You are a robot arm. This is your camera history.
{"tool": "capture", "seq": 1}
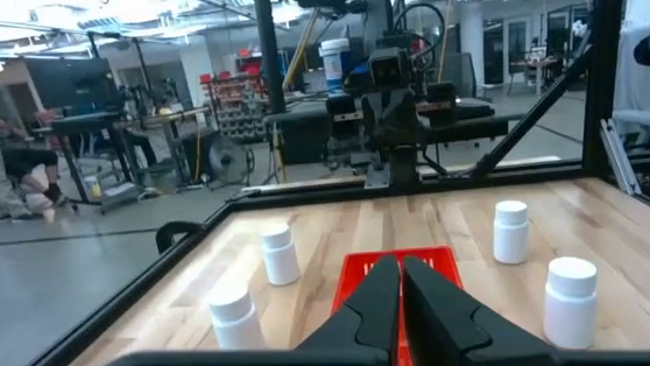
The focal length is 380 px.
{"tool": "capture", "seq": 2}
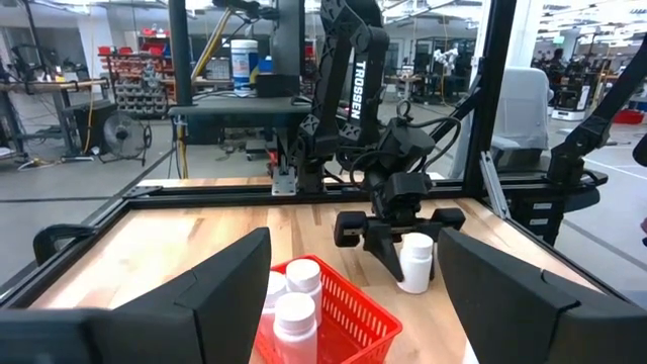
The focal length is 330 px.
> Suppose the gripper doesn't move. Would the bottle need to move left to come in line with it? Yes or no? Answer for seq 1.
Yes
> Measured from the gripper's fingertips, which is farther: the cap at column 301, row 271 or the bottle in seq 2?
The cap
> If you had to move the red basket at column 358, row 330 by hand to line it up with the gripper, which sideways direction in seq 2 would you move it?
Left
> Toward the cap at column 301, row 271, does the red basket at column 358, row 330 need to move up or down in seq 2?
Up
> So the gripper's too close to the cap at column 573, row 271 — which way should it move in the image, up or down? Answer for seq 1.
Up
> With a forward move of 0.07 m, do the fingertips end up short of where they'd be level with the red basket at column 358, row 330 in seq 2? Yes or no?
Yes
